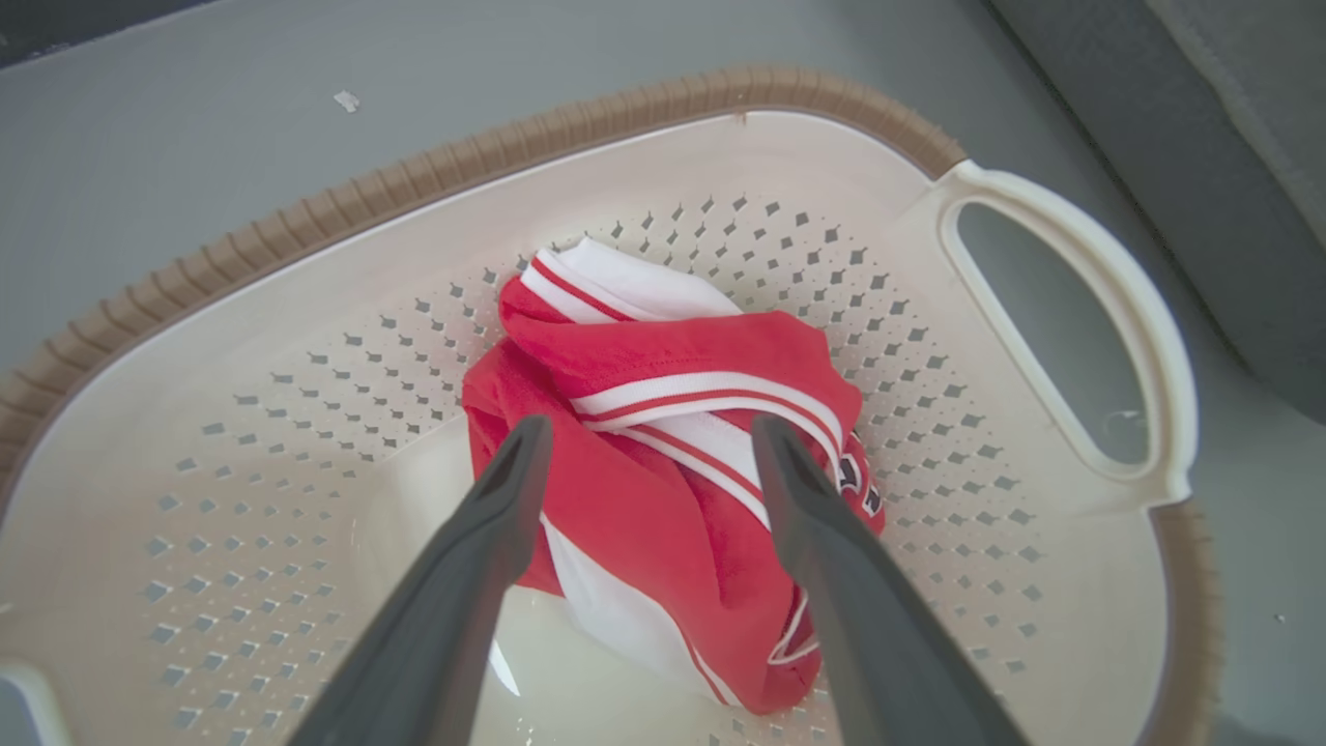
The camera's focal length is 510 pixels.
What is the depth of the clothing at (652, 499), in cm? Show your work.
Real size ≈ 13.1 cm
Edges: (592, 635), (737, 308)
Size in pixels = √((737 - 592)² + (635 - 308)²) = 358 px
Distance from the camera = focal length · real size / size in pixels = 510 · 13.1 / 358 = 18.7 cm
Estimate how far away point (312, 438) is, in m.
0.191
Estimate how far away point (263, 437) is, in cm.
16.9
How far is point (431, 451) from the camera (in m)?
0.234
